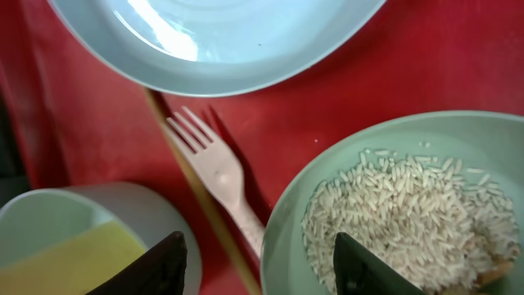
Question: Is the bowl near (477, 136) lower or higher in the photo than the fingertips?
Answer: Higher

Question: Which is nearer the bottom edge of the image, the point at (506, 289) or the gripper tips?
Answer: The point at (506, 289)

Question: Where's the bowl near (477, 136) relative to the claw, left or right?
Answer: Right

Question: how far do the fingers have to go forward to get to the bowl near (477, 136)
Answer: Approximately 3.0 cm

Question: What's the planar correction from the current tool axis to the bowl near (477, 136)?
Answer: Right: 9.1 cm; up: 3.0 cm

